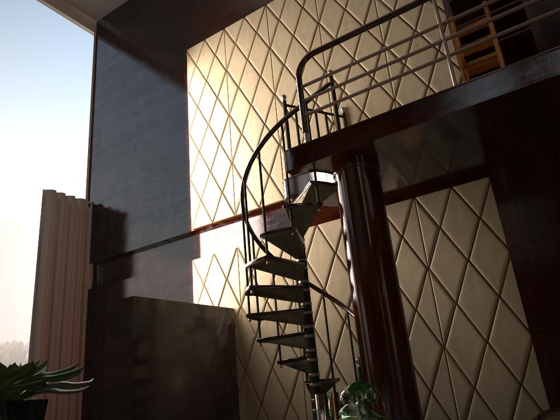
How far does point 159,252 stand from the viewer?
5556 mm

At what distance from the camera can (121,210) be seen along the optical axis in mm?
6017

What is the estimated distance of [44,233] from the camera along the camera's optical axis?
5727 millimetres

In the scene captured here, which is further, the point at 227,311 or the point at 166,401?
the point at 227,311

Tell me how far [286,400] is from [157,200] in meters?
2.76

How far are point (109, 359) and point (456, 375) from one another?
8.36ft

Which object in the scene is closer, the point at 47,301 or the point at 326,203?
the point at 326,203

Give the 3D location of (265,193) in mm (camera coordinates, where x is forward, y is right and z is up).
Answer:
(4784, -143, 159)

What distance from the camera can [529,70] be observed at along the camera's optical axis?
2.64 meters

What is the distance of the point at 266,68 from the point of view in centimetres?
521

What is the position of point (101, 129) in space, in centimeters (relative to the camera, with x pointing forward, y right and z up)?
(669, -246, 111)

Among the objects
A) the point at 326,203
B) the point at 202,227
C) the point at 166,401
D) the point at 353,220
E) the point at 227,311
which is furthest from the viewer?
the point at 202,227

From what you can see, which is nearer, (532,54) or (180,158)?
(532,54)

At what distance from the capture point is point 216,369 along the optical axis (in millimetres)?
4229

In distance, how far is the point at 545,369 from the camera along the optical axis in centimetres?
314

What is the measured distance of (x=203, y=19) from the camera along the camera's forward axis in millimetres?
6045

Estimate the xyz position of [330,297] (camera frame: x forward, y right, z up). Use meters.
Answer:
(3.97, 0.41, -0.72)

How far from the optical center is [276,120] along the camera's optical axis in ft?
16.2

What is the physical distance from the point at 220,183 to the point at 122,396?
7.82 ft

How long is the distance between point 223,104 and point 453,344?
3454 millimetres

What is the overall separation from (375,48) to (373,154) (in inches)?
66.7

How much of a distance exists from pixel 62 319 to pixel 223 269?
2.21m

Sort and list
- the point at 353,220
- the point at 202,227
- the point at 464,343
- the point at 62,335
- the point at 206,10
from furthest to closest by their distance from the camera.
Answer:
1. the point at 206,10
2. the point at 62,335
3. the point at 202,227
4. the point at 464,343
5. the point at 353,220
